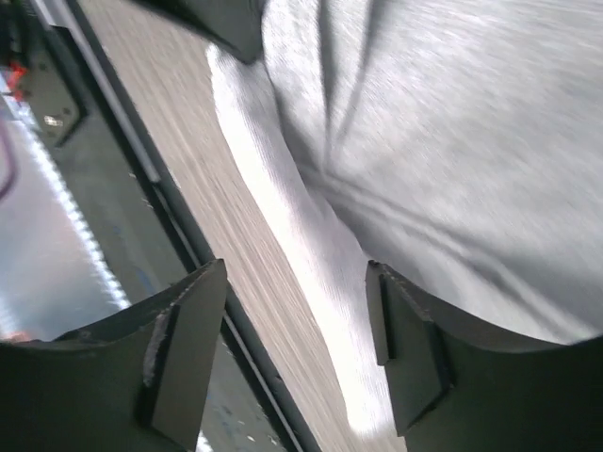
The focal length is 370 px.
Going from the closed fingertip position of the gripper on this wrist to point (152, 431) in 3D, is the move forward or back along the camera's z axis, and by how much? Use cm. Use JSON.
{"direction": "back", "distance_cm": 6.9}

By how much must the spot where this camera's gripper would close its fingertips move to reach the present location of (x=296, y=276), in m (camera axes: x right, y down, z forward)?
(-0.002, 0.015, 0.094)

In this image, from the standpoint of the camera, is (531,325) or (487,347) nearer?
(487,347)

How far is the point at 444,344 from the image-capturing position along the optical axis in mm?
74

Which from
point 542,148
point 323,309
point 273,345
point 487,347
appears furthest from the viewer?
point 273,345

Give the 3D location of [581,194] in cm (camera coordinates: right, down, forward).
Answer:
(11.3, -1.3, 14.8)

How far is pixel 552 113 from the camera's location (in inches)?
5.69

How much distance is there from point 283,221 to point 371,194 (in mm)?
50

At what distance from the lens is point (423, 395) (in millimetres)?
87

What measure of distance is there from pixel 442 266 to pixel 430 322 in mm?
113

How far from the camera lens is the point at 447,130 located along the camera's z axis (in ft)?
0.547

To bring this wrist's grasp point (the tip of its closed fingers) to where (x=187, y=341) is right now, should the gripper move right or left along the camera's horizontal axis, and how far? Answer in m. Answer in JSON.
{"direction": "left", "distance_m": 0.029}

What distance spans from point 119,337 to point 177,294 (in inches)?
1.33

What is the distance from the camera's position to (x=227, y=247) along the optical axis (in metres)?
0.268

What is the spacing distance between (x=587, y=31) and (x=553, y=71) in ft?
0.049

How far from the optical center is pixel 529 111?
14.8cm

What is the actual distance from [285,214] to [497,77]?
0.383 ft

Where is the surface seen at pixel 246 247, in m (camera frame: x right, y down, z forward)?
(-0.039, 0.015, 0.258)

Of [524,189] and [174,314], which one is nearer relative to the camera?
[174,314]

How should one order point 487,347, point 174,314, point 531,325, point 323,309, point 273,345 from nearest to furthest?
point 487,347 → point 174,314 → point 531,325 → point 323,309 → point 273,345

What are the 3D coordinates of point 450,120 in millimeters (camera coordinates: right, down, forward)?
(66, -47, 164)

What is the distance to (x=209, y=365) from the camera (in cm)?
12.4

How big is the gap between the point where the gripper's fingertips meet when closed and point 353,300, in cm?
7.4

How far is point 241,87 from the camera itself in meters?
0.193

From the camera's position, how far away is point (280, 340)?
0.893 feet

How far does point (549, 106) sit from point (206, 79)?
0.183m
